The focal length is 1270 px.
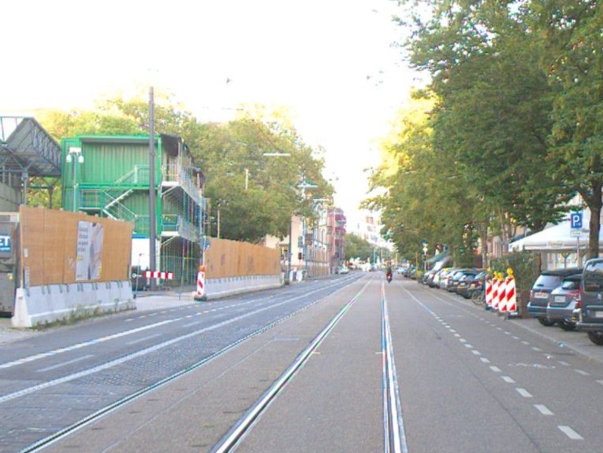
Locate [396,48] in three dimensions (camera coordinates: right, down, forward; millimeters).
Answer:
(2600, -4582, 34375)

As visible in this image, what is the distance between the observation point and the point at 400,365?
65.5 feet

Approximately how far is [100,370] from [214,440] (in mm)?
8659

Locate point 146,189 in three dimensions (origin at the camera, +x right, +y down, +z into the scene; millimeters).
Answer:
(-9067, -2065, 75625)

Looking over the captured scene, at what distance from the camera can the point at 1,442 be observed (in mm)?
11242

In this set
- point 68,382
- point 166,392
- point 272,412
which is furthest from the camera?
point 68,382

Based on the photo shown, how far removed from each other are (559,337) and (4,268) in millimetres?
16838

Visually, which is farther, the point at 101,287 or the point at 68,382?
the point at 101,287

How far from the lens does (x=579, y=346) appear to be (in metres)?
25.9

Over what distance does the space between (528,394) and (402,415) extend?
3202 mm

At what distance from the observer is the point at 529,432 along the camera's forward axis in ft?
38.7

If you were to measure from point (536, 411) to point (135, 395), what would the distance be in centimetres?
489

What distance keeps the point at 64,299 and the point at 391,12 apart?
12.2 metres

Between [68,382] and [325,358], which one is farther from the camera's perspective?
[325,358]

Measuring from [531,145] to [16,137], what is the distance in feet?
114

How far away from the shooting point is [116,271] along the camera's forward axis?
145 feet

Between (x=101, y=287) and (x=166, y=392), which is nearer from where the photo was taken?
(x=166, y=392)

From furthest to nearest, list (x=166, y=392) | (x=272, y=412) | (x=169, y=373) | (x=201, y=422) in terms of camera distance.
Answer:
1. (x=169, y=373)
2. (x=166, y=392)
3. (x=272, y=412)
4. (x=201, y=422)

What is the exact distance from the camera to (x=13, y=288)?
122 ft

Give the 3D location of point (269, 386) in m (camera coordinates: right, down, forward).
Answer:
(-0.41, 1.97, 16.42)

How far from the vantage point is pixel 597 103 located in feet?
84.6

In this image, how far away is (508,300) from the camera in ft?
130

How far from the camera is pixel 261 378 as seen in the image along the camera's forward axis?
17.7m
